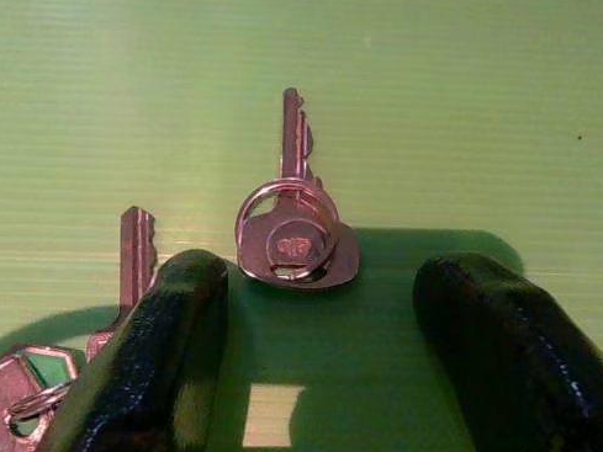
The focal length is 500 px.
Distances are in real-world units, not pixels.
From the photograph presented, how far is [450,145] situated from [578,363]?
0.237 ft

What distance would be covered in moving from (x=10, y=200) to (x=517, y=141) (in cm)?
12.4

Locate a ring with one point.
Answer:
[289,230]

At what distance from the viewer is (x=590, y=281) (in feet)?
0.390

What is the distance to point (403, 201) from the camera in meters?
0.123

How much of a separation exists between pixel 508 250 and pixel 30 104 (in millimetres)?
125

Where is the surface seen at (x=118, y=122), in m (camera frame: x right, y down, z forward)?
(-0.045, -0.026, 0.124)

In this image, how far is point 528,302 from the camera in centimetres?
7.5

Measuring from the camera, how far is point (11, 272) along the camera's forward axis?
109 millimetres

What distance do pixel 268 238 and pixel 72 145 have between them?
54 millimetres

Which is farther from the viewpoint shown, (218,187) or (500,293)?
(218,187)

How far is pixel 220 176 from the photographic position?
12.2 centimetres

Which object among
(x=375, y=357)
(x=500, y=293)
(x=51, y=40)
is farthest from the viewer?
(x=51, y=40)

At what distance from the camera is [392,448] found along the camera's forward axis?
3.79 inches

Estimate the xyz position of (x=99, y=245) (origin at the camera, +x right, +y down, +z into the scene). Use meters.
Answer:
(-0.047, 0.005, 0.115)

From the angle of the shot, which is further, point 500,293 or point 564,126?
point 564,126

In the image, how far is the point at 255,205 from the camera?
11.9 centimetres

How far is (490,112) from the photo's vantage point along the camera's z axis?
0.131 meters
